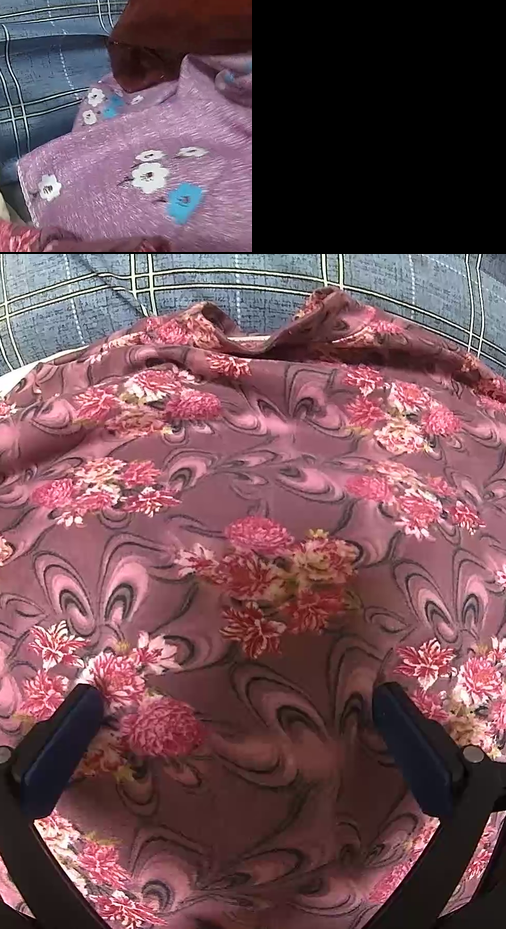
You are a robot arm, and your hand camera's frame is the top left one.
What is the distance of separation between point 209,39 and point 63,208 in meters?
0.201

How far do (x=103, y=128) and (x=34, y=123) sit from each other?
0.136 meters

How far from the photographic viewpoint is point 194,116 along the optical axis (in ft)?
0.720

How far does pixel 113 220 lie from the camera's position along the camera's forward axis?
16.0 cm

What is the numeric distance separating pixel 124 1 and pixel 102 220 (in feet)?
0.982

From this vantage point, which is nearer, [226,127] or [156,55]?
[226,127]

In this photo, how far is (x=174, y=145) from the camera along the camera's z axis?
19.7 cm

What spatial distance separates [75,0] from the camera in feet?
1.097

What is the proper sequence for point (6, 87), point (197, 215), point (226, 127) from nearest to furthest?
point (197, 215), point (226, 127), point (6, 87)

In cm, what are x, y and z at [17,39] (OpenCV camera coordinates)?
(-11.9, -10.3, 30.5)

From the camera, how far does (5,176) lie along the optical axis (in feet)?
0.960

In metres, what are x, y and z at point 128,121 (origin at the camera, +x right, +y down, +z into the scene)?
(0.002, -0.003, 0.221)

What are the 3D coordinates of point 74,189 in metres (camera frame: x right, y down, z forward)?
(-0.034, 0.041, 0.186)

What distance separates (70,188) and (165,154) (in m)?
0.067

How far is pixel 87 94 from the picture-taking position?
339mm

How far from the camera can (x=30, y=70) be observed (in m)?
0.318

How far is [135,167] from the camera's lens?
0.604 feet

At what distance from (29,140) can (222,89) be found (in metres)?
0.213

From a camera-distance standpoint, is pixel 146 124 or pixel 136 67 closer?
pixel 146 124

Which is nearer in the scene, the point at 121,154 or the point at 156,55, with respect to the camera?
the point at 121,154

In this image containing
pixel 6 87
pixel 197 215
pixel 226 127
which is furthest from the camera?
pixel 6 87

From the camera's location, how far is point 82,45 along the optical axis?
1.129 ft

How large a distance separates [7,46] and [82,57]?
9.1cm
